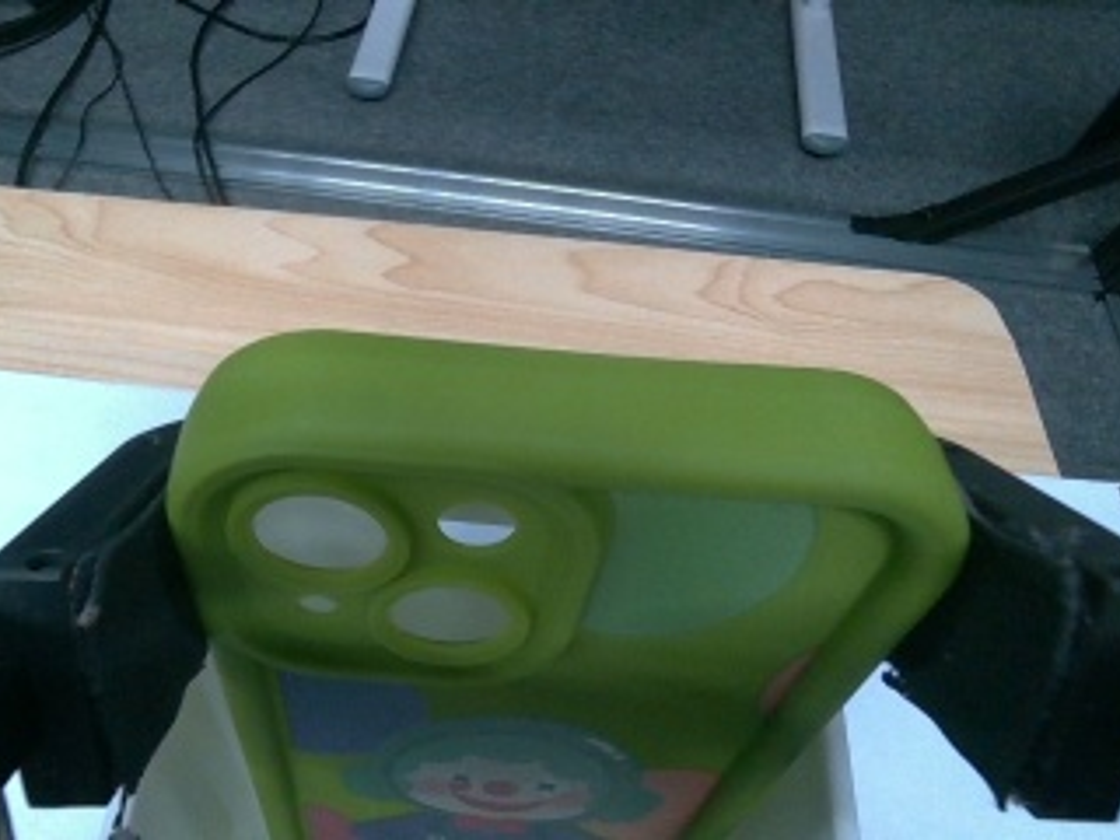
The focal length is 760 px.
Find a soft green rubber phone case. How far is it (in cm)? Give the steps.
Pixel: (565, 568)
Endpoints: (194, 586), (943, 586)
Span in the image = 943 − 194 = 749 px
True span ≈ 7.3 cm
Depth = focal length × true span / span in the image = 760 × 7.3 / 749 = 7.4 cm
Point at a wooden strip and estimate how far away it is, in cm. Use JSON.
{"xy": [92, 288], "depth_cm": 28.6}
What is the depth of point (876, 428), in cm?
6.7
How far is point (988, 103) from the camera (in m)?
1.30
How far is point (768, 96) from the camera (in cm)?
129.2
